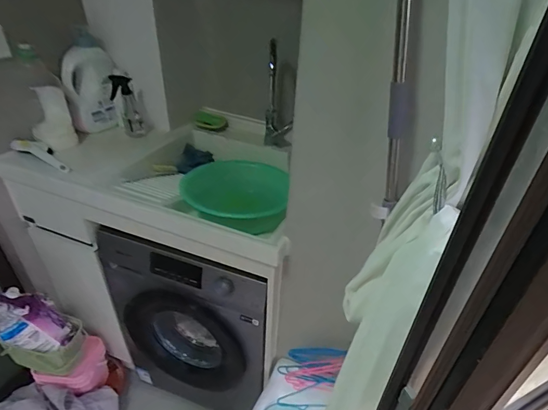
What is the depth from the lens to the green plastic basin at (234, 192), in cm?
113.6
